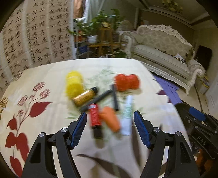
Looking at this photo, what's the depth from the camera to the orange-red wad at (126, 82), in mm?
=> The depth is 214 mm.
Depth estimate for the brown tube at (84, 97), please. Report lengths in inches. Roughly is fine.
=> That's 7 in.
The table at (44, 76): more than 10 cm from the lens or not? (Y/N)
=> Y.
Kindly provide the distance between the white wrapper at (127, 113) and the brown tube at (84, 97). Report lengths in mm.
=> About 102 mm, straight-line.
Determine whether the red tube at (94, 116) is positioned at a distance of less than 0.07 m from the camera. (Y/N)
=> N.
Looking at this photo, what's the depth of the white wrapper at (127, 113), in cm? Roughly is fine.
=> Roughly 17 cm from the viewpoint.
